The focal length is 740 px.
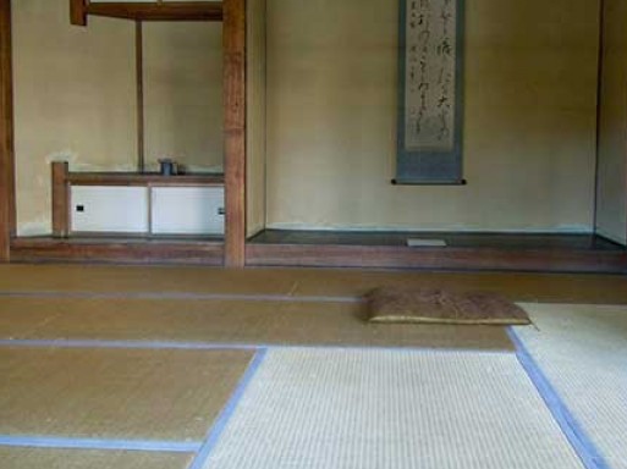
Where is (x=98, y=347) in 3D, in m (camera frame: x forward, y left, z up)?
(3.06, 0.87, -0.46)

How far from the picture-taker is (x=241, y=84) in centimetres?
500

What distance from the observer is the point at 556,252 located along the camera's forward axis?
488 centimetres

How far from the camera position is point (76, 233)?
5588mm

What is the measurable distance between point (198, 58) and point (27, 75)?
1333mm

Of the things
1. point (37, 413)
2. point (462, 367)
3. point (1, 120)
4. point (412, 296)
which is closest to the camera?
point (37, 413)

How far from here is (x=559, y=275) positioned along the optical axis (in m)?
4.75

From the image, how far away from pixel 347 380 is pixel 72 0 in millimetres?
4160

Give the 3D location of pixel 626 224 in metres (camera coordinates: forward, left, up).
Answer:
(4.89, -2.08, 0.07)

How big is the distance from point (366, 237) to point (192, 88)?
1915 millimetres

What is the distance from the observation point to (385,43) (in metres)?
5.77

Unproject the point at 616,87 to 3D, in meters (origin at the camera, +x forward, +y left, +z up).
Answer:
(5.18, -2.16, 1.05)

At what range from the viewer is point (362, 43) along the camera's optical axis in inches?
228

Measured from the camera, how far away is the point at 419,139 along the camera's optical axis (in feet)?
19.0

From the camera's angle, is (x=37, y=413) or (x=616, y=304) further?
(x=616, y=304)

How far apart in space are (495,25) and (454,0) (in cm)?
38

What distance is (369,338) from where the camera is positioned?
320 centimetres

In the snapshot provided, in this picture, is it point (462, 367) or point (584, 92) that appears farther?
point (584, 92)

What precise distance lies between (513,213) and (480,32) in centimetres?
144

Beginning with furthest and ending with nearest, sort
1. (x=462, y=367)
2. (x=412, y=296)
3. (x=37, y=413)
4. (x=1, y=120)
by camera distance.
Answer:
1. (x=1, y=120)
2. (x=412, y=296)
3. (x=462, y=367)
4. (x=37, y=413)

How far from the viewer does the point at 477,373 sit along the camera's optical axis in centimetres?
274

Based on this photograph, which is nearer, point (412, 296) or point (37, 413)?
point (37, 413)

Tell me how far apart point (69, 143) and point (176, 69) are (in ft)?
3.46
